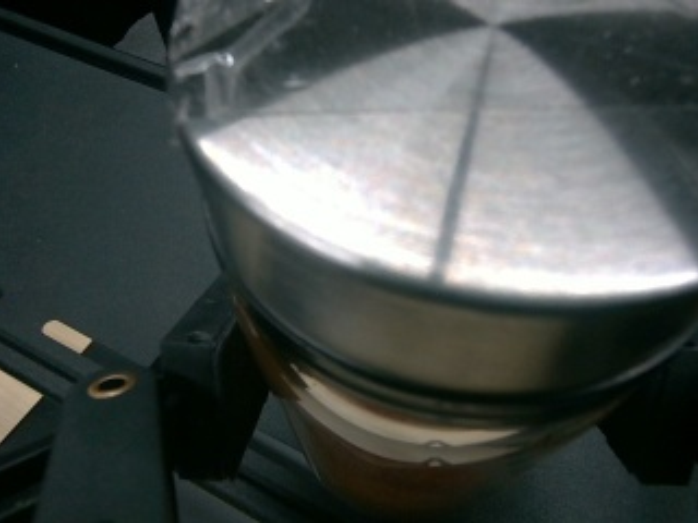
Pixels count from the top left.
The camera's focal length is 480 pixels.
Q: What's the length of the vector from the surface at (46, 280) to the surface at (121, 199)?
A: 5.7 cm
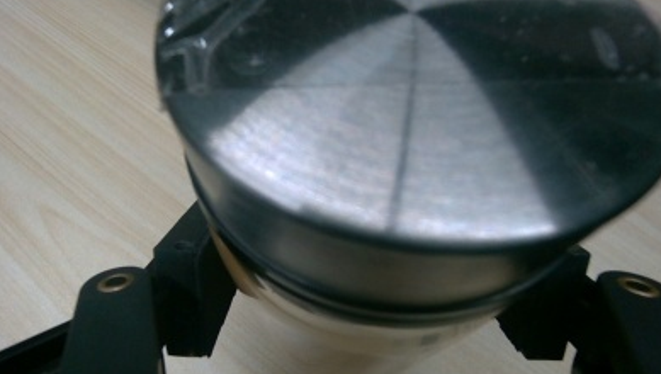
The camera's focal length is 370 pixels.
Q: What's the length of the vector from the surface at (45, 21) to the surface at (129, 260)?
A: 19.3 cm
